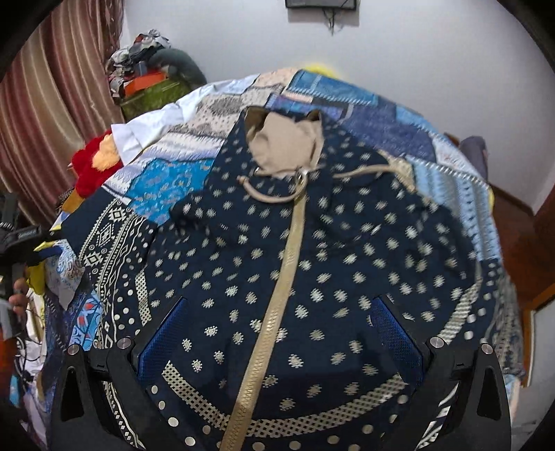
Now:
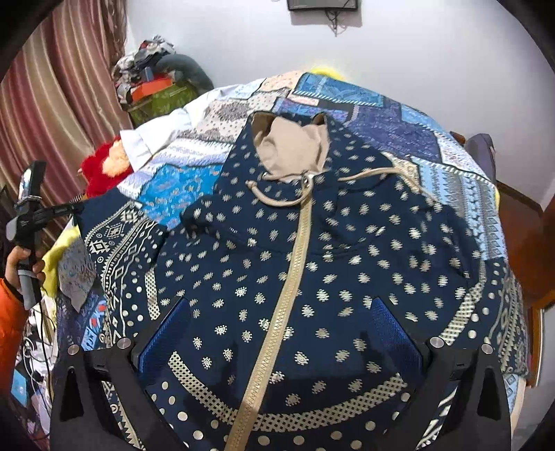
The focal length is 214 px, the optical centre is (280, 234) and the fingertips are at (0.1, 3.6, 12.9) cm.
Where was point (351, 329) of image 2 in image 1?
[347, 330]
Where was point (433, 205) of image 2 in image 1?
[429, 204]
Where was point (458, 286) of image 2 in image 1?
[454, 287]
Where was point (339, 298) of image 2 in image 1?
[334, 299]
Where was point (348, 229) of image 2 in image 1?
[342, 227]
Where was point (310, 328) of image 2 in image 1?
[304, 330]
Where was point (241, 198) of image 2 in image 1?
[232, 194]
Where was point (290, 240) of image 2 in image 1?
[282, 238]
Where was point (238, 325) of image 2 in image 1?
[229, 327]
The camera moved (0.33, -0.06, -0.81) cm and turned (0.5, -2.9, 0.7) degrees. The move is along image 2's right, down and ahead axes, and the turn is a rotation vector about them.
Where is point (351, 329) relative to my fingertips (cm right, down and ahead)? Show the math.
In image 1: (347, 330)
Lens distortion: too large to triangulate
Depth ≈ 15.8 cm
Right of the camera ≈ 6.0 cm
Down from the camera ≈ 7.9 cm
Offset = (right, down, depth) - fingertips = (6.0, 7.9, 15.8) - (0.1, 3.6, 12.9) = (5.9, 4.3, 2.9) cm
Would closing now pinch that exact spot? no
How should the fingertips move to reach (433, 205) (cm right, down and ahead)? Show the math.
In image 1: (429, 204)
Lens distortion: too large to triangulate
Depth ≈ 19.9 cm
Right of the camera ≈ 17.8 cm
Down from the camera ≈ -3.4 cm
Offset = (right, down, depth) - fingertips = (17.8, -3.4, 19.9) - (0.1, 3.6, 12.9) = (17.7, -7.0, 7.0) cm
Would closing now pinch that exact spot? no
